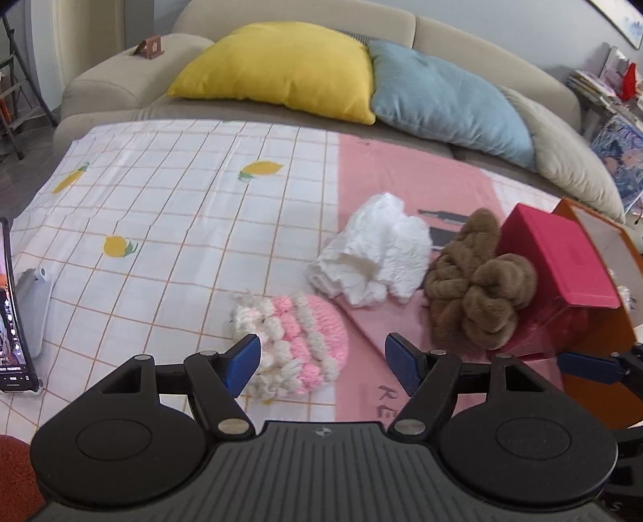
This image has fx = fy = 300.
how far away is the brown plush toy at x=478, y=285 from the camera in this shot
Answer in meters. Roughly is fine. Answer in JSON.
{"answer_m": 0.22}
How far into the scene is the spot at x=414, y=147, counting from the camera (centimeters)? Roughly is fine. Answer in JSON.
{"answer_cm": 54}
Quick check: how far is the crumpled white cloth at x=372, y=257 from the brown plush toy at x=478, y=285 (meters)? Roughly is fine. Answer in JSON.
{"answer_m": 0.09}
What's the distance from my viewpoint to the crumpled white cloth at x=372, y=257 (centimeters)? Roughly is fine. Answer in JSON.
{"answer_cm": 26}
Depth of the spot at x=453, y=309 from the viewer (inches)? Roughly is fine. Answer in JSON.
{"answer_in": 9}
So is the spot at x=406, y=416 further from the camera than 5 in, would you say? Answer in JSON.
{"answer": false}
